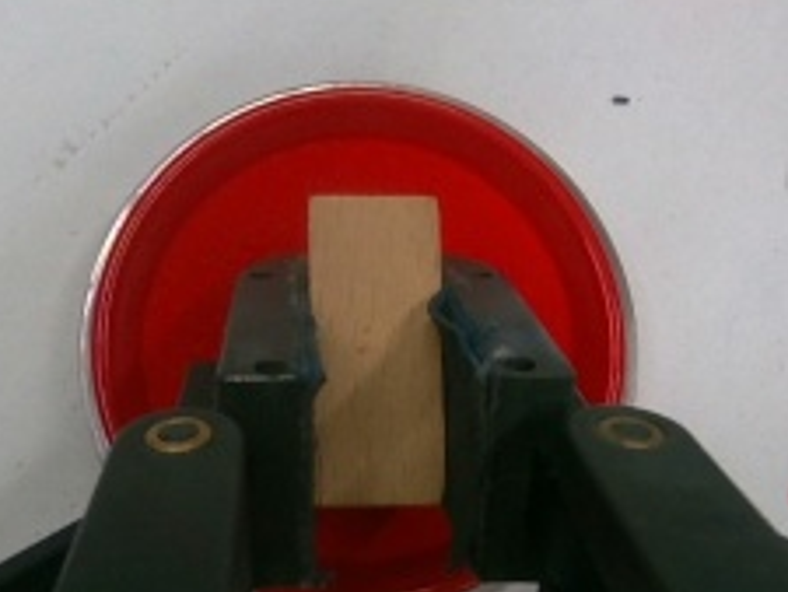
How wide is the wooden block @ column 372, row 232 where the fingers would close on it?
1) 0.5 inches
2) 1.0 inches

1

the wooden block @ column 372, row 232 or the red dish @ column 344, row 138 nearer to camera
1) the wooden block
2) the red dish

1

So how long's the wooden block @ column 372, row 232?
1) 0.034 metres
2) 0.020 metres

1

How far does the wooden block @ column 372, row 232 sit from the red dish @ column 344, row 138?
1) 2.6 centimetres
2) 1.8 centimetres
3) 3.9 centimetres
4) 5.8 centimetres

3

